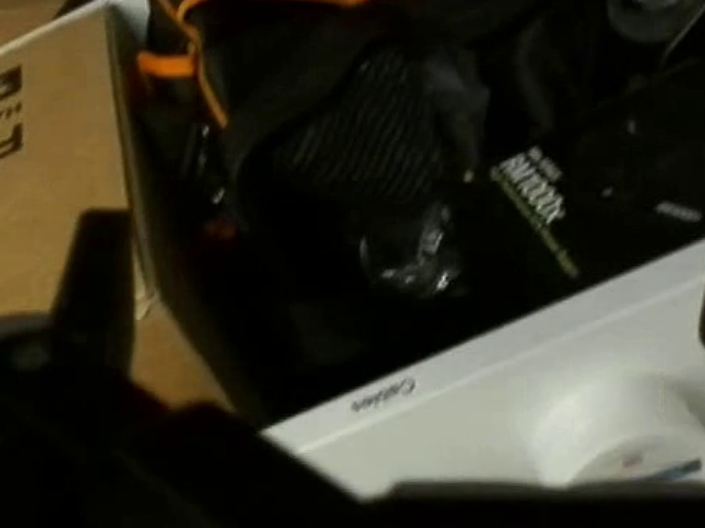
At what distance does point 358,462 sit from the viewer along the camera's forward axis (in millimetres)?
401

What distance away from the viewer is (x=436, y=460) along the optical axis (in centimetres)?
41.1

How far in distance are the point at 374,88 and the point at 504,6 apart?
3.35 inches

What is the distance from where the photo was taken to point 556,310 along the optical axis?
0.40m

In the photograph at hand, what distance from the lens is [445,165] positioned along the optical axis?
53.4cm

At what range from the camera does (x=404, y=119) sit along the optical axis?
0.53 metres

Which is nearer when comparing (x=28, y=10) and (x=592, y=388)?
(x=592, y=388)

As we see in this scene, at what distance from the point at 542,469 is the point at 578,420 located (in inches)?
1.05

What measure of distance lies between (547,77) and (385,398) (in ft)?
0.80

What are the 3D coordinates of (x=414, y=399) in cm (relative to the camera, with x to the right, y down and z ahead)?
(2.1, 4.8, 39.0)

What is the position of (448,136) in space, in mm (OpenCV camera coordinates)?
(47, -65, 541)

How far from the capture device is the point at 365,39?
527 millimetres

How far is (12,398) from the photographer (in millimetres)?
105

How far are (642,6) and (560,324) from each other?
9.84 inches

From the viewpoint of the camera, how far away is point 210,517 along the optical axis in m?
0.08

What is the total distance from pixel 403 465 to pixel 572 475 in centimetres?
6.1

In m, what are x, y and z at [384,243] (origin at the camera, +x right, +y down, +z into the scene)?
(0.015, -0.010, 0.524)

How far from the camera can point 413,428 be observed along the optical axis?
1.304ft

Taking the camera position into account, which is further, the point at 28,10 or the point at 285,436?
the point at 28,10

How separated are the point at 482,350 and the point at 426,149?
162mm
